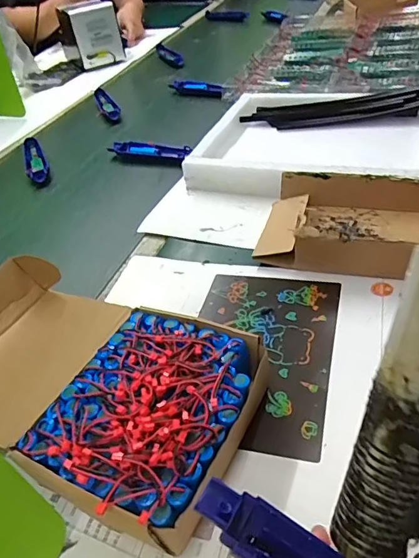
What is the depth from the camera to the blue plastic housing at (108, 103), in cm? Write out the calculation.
Opposite edges: (94, 92), (120, 120)
Physical span parallel to the image plane ≈ 8.4 cm
Span in the image = √((120 − 94)² + (120 − 92)²) = 38 px
Focal length ≈ 470 px
Distance = focal length × physical span ÷ span in the image = 470 × 8.4 ÷ 38 = 103.9 cm
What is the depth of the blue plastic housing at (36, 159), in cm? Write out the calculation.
Opposite edges: (33, 137), (39, 187)
Physical span parallel to the image plane ≈ 9.2 cm
Span in the image = √((39 − 33)² + (187 − 137)²) = 50 px
Distance = focal length × physical span ÷ span in the image = 470 × 9.2 ÷ 50 = 86.5 cm
